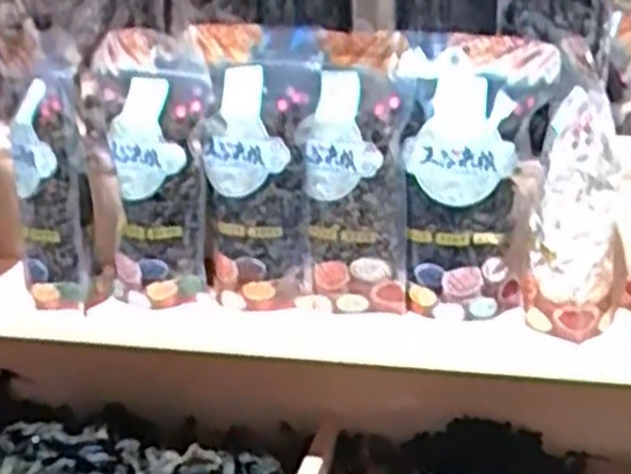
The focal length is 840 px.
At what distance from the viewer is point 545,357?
1.854ft

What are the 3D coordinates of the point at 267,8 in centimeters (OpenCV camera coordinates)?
(-3.9, -18.3, 67.4)

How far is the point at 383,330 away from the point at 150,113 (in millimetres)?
233

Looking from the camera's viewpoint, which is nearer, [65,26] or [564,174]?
[564,174]

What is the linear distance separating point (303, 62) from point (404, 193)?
0.383ft

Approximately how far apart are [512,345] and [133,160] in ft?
0.98

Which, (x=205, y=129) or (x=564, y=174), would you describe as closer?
(x=564, y=174)

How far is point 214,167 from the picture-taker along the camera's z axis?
61.8 centimetres

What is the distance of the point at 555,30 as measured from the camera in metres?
0.63

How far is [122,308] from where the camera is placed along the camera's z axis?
25.17 inches

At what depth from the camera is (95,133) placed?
70.2cm

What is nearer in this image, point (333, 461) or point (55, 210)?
point (55, 210)

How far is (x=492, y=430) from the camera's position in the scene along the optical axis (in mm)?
737

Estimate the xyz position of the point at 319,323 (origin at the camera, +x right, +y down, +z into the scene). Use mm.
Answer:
(3, 63, 613)

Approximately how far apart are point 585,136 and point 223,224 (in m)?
0.26

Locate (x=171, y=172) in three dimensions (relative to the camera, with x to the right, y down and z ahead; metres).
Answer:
(-0.104, -0.046, 0.606)

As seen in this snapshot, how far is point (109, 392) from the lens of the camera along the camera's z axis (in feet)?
2.46

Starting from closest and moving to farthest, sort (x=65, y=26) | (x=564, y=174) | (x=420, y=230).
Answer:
1. (x=564, y=174)
2. (x=420, y=230)
3. (x=65, y=26)

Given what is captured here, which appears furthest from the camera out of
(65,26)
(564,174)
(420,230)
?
(65,26)

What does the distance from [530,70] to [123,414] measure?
48.1cm

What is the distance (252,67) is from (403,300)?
7.83 inches

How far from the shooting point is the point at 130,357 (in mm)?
624

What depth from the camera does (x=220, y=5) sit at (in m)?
0.74
